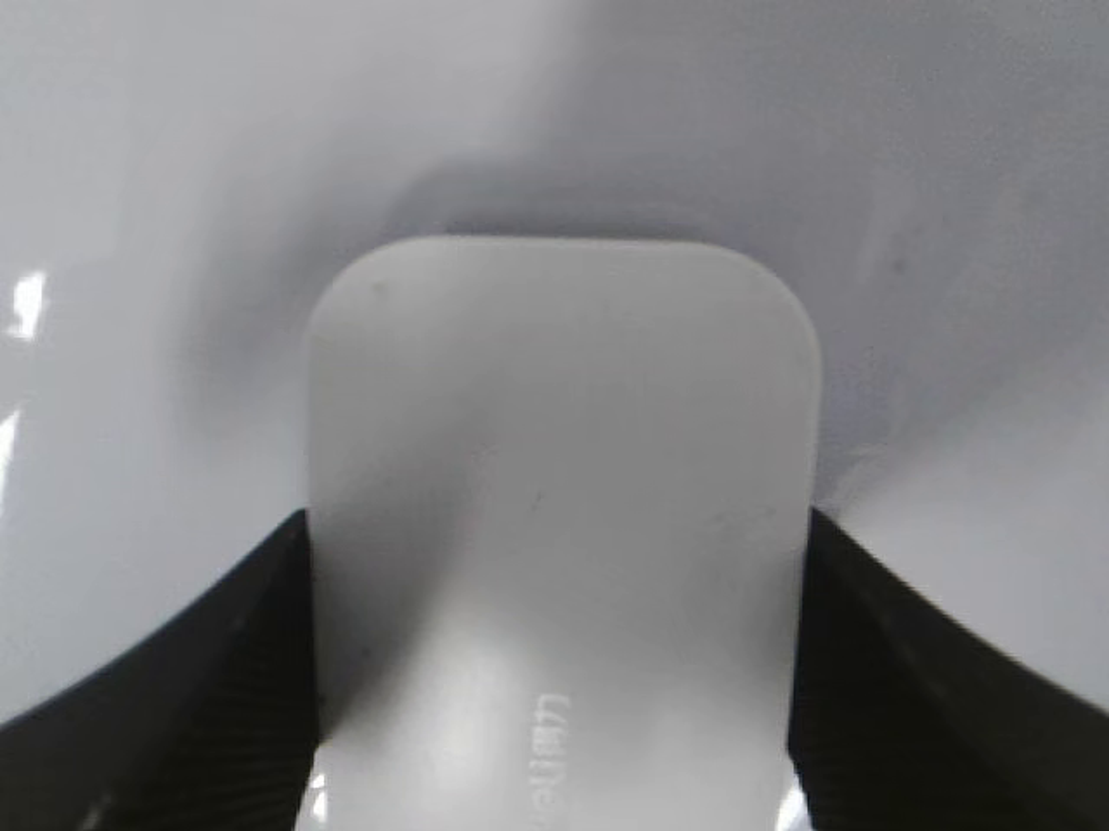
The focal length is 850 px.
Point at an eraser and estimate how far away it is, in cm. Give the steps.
Position in the image: (555, 502)
Edge pixels: (311, 531), (804, 540)
Size in pixels = √((804 - 311)² + (540 - 531)²) = 493 px
Real size ≈ 6.1 cm
Depth = focal length × real size / size in pixels = 850 × 6.1 / 493 = 10.5 cm
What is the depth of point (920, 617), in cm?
8.9
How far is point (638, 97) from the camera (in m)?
0.12
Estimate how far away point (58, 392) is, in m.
0.13
